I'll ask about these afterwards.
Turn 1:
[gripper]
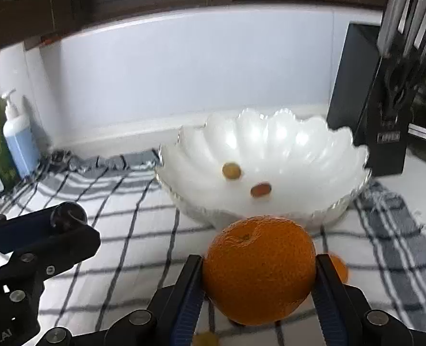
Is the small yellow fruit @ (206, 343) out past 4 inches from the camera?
Yes

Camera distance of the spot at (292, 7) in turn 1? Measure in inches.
Around 18.5 inches

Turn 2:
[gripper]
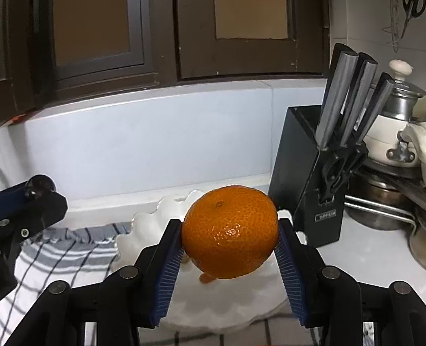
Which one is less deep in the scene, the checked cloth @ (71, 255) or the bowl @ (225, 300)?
The bowl

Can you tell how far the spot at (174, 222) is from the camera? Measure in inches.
Around 4.7 inches

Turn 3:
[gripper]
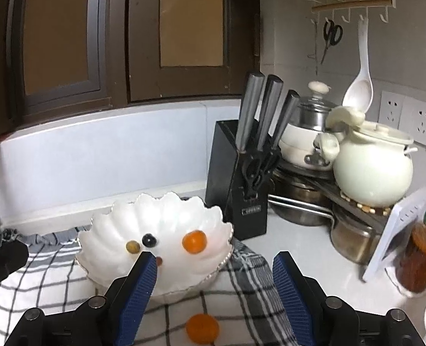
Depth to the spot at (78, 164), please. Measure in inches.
Around 18.8 inches

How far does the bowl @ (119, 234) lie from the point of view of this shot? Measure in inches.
Around 18.1 inches

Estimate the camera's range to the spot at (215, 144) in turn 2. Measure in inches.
Around 19.4 inches

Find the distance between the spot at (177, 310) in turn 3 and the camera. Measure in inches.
Around 12.5 inches

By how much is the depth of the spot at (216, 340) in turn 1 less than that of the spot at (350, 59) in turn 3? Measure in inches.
7.1 inches

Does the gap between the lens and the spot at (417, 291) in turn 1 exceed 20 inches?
No

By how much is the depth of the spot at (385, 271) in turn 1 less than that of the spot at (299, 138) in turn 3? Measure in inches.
8.4 inches

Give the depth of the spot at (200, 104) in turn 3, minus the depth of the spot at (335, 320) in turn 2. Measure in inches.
19.9 inches

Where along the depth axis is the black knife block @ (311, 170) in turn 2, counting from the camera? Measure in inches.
Around 12.8 inches

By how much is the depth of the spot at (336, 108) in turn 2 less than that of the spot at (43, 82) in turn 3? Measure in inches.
9.2 inches

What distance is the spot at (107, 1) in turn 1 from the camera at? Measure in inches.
Around 21.7 inches

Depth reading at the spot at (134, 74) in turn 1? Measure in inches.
Around 20.0 inches

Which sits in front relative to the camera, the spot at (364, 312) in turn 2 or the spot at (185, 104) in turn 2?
The spot at (364, 312) in turn 2

